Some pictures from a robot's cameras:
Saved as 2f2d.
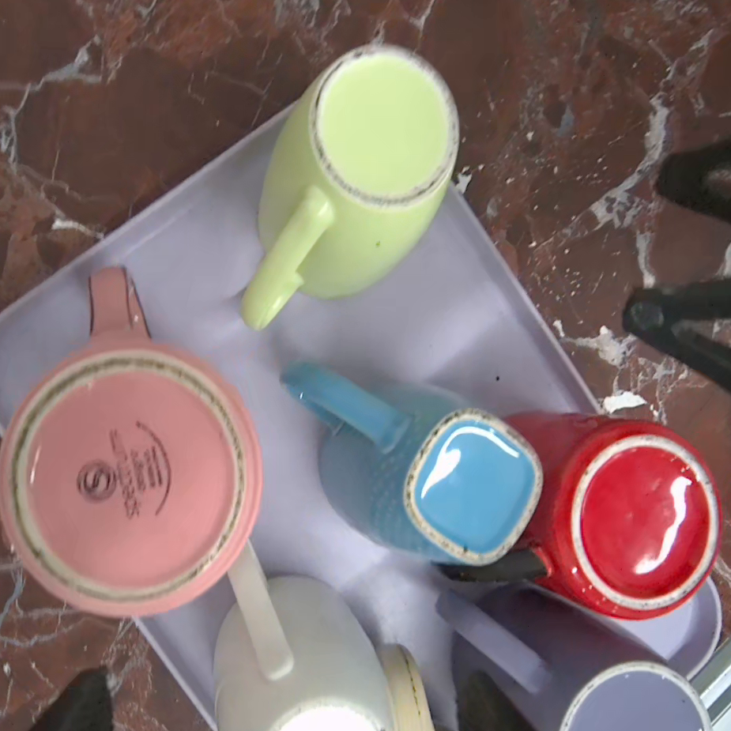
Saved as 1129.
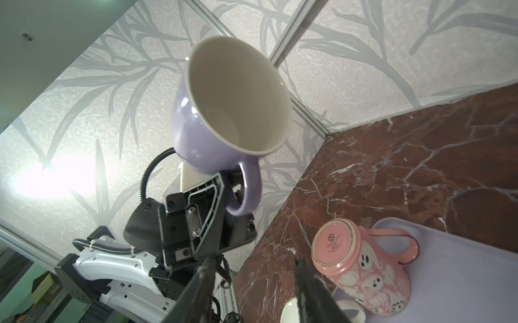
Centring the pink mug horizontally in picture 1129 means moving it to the left.
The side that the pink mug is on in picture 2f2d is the left.
